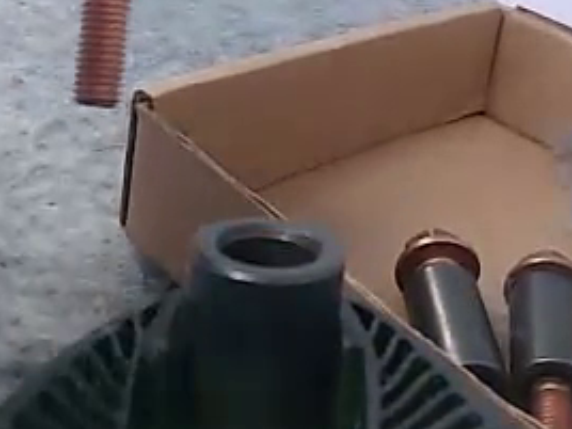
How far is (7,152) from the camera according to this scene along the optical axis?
10.08 inches

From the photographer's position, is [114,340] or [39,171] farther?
[39,171]

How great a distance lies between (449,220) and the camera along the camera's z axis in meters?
0.269

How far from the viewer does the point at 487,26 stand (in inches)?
12.06

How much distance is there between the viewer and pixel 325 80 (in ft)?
0.875

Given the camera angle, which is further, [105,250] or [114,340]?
[105,250]

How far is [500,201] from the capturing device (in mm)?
280

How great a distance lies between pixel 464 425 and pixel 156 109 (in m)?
0.141

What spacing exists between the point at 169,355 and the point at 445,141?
0.206m

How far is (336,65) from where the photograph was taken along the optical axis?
0.874 feet

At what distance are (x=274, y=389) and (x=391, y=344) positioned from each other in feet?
0.047

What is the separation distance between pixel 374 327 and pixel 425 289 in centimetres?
11.2

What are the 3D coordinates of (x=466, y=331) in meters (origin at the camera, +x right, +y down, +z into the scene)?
(0.039, 0.025, 0.212)

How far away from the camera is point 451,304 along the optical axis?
21.9 cm

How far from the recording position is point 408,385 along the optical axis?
0.106 m

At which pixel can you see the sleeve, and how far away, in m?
[257,385], 0.110 m

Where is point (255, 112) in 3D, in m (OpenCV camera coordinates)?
(-0.008, -0.027, 0.254)
